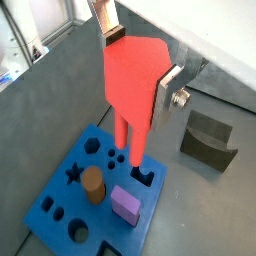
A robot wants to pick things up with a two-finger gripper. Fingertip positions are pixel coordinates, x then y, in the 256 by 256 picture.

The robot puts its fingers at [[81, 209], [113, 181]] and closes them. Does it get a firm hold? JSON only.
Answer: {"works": true}

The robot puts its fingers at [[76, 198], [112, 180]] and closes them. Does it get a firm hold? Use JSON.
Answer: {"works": true}

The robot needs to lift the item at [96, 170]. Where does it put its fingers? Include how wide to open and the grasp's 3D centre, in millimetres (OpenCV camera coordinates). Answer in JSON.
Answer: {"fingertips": [[79, 195], [108, 179]], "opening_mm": 62, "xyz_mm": [-64, 91, 327]}

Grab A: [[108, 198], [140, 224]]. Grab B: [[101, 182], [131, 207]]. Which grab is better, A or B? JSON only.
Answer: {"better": "A", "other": "finger_hits_object"}

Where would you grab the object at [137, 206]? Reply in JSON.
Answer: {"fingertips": [[121, 230], [130, 188]]}

